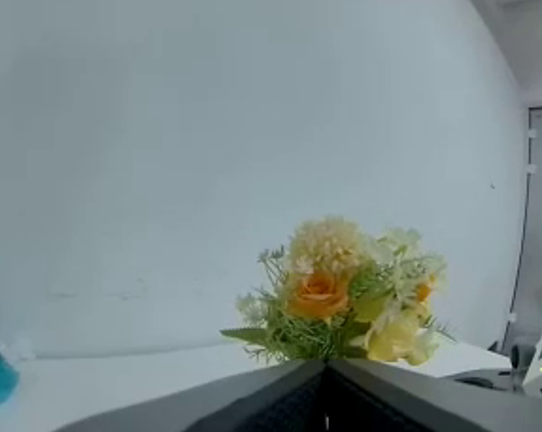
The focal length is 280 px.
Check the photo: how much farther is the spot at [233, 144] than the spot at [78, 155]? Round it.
~0.14 m
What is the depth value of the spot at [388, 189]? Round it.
~0.87 m
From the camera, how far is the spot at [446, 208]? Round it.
~1.10 m
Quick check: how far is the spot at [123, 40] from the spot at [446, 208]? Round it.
~1.26 m
